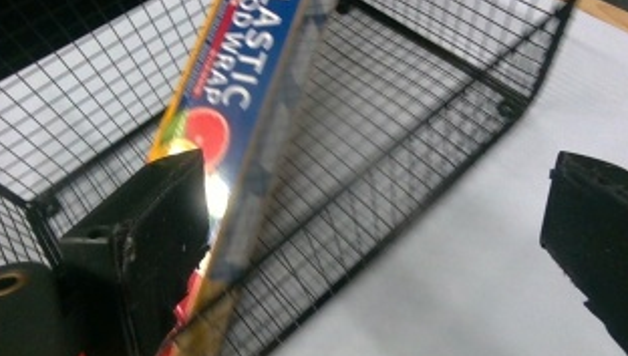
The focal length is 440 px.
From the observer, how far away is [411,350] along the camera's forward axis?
24.4 cm

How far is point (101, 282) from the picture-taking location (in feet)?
0.215

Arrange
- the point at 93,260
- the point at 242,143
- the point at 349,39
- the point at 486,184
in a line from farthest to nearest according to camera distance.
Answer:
the point at 349,39 > the point at 486,184 > the point at 242,143 > the point at 93,260

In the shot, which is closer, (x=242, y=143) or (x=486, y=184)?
(x=242, y=143)

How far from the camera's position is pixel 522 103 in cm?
31.0

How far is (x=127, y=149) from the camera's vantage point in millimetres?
346

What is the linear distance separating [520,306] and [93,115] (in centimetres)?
34.8

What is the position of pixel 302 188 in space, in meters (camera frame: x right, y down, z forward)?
(-0.007, 0.007, 0.304)

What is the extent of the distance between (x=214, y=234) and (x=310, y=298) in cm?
8.3

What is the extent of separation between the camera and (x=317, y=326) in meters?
0.257

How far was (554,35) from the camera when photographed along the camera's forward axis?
25.1 cm

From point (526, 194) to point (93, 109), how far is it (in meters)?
0.342

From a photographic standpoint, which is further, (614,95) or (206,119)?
(614,95)

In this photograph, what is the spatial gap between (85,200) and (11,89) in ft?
0.539

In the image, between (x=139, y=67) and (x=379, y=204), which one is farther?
(x=139, y=67)

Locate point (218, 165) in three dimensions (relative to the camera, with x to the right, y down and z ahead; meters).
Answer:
(-0.046, -0.006, 0.215)

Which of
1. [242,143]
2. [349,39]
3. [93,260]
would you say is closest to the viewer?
[93,260]

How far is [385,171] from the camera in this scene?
30.1 cm

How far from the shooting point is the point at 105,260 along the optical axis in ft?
0.210

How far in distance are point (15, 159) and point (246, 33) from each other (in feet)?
0.802

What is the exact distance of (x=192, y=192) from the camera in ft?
0.282

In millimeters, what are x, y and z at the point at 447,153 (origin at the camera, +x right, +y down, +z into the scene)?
(93, -17, 300)

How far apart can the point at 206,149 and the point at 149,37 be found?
24.9 centimetres
